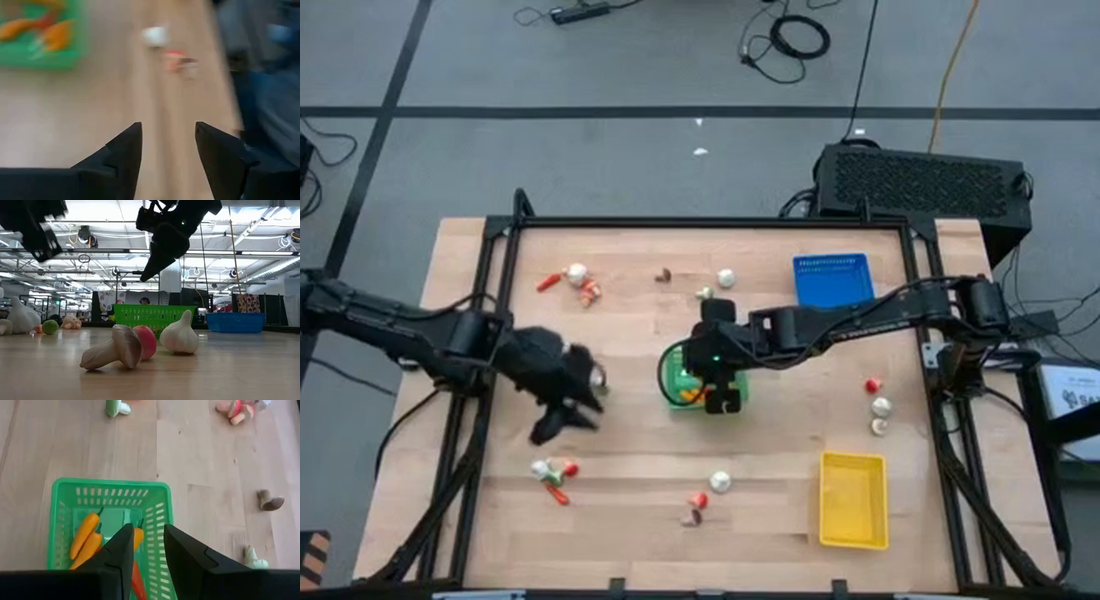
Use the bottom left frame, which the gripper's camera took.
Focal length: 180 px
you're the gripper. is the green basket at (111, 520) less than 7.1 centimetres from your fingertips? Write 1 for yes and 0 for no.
0
